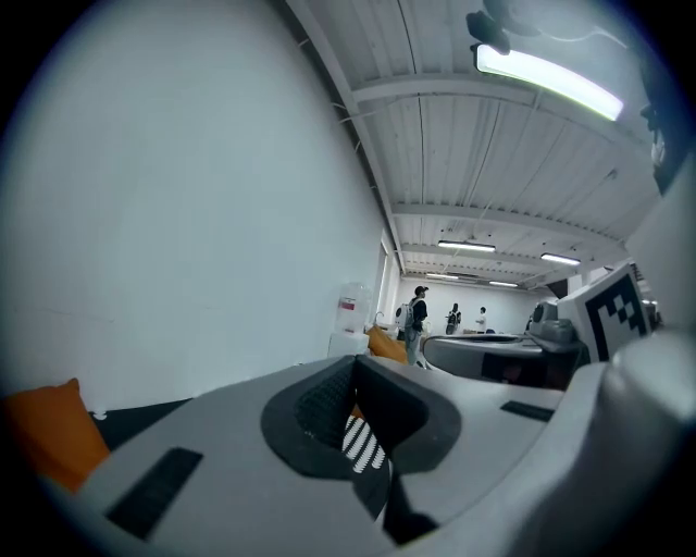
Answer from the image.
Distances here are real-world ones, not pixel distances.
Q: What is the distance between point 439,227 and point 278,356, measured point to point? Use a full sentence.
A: The segment joining point 439,227 and point 278,356 has a length of 3.38 m.
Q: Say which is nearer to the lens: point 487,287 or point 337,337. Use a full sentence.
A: From the camera's viewpoint, the closer of point 487,287 and point 337,337 is point 337,337.
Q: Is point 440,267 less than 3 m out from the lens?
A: Nope
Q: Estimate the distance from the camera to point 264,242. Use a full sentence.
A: The depth at point 264,242 is 0.72 m.
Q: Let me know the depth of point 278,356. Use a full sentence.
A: In camera coordinates, point 278,356 has a depth of 0.83 m.
